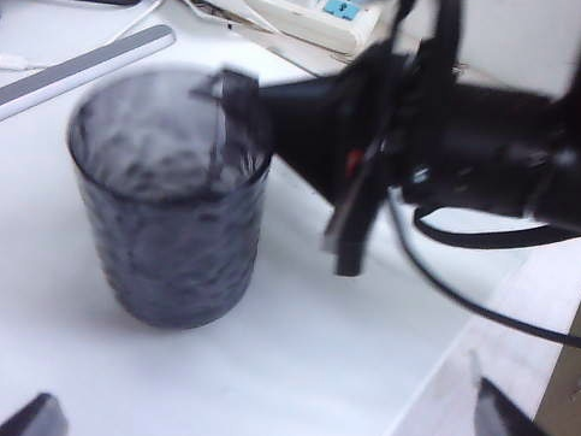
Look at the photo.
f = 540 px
Of the power strip at (279, 0) and the black cup at (167, 213), the one with the larger depth is the power strip.
The estimate for the length of the black cup at (167, 213) is 12.3 cm.
The breadth of the black cup at (167, 213) is about 7.2 cm.
